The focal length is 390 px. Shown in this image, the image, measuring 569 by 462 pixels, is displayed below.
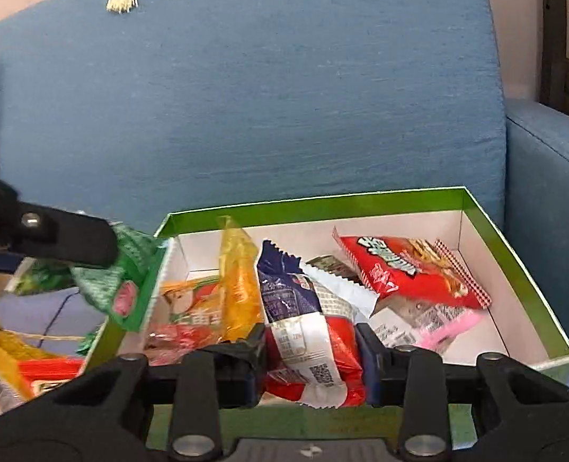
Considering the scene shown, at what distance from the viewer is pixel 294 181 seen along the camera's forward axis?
35.1cm

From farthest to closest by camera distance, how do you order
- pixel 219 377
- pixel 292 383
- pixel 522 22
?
pixel 522 22, pixel 292 383, pixel 219 377

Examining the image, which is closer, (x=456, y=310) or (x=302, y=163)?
(x=456, y=310)

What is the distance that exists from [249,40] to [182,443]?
0.341 m

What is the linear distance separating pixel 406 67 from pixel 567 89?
0.819 feet

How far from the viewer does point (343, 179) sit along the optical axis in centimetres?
34.6

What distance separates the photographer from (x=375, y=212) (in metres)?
0.340

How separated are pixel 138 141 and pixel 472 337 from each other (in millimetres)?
335

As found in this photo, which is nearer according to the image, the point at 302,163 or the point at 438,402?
the point at 438,402

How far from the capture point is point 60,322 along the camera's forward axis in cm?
33.4

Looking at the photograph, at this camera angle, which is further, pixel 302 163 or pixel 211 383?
pixel 302 163

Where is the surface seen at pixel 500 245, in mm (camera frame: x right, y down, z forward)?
(152, 10, 250)

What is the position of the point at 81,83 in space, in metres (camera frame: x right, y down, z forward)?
(-0.209, -0.150, 0.348)

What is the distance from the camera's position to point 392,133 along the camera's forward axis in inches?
13.05

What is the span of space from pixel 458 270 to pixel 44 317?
1.285 ft

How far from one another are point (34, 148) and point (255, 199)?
256mm

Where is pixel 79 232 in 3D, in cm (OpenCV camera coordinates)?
(-6.6, 0.0, 11.5)

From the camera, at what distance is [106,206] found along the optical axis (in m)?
0.374

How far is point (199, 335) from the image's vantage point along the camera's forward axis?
0.851ft

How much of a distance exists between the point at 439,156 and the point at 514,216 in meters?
0.093

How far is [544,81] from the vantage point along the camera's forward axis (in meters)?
0.387

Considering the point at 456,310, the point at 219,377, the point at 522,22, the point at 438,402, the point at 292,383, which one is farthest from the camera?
the point at 522,22

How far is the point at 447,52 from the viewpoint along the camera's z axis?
31.1 centimetres
